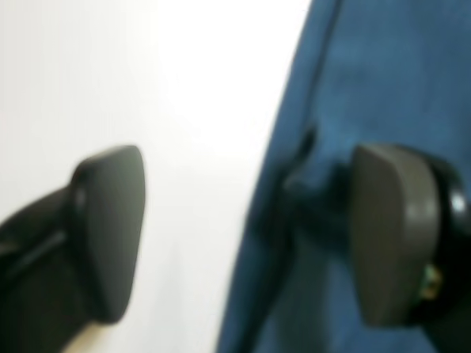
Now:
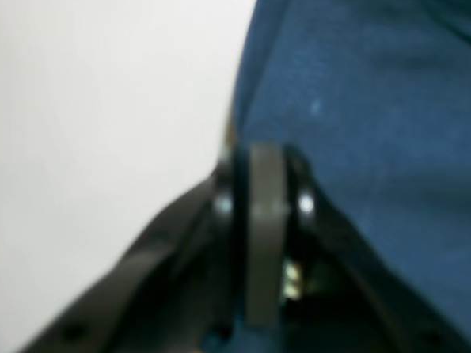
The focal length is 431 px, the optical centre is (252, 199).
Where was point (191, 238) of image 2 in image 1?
on the gripper
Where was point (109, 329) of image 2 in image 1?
on the gripper
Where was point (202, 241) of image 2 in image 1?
on the gripper
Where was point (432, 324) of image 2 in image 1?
on the gripper
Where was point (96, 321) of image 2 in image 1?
on the gripper
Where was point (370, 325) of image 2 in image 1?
on the gripper
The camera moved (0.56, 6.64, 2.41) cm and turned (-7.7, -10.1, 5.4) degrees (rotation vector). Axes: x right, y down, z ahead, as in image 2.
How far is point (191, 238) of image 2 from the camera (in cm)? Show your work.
Same point in image 1: it moves with the camera, so can't triangulate
Estimated depth ≈ 8.8 cm
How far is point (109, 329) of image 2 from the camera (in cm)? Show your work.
Same point in image 1: it moves with the camera, so can't triangulate
Estimated depth ≈ 6.2 cm
